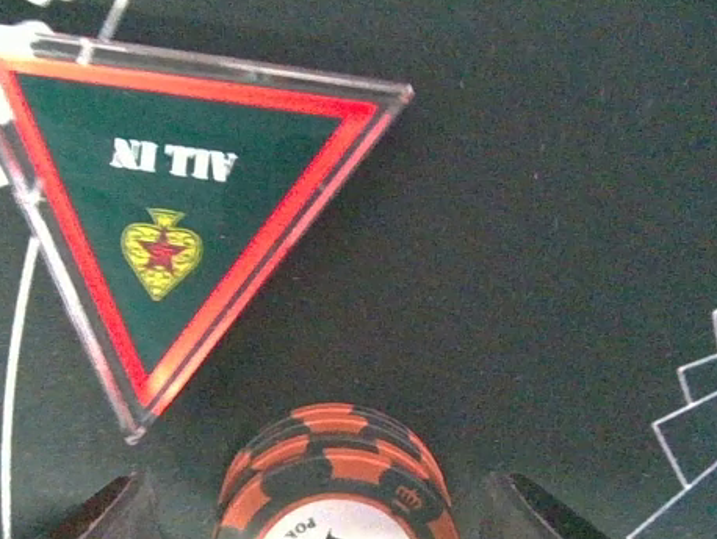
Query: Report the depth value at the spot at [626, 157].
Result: 103 millimetres
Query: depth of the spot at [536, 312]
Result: 104 millimetres
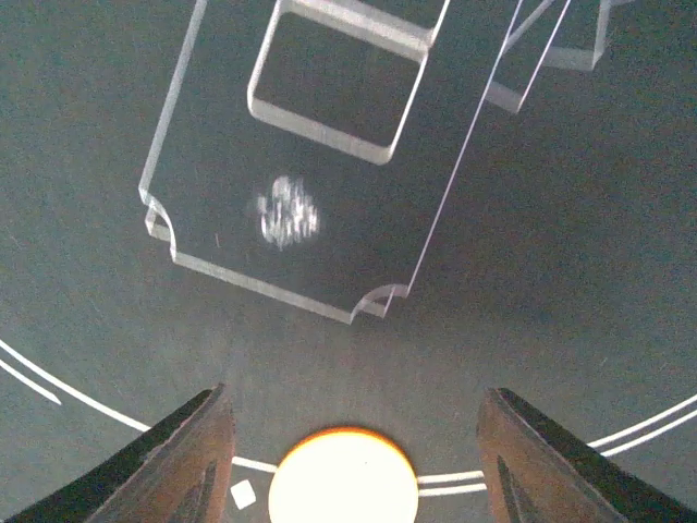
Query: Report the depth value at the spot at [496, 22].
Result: 124 millimetres
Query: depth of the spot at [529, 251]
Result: 133 millimetres
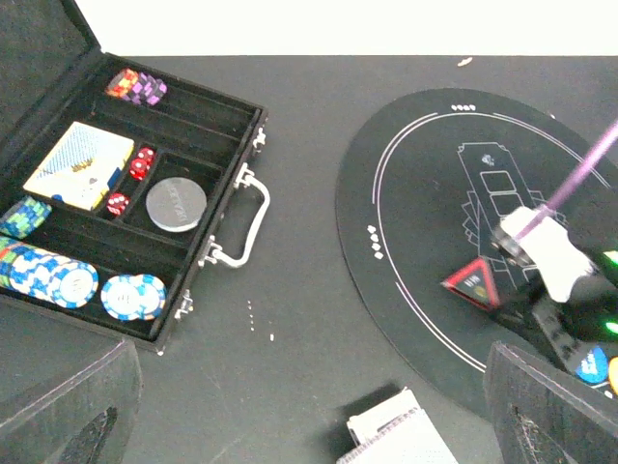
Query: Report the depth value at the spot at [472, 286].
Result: 428 millimetres
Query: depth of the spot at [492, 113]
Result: 577 millimetres
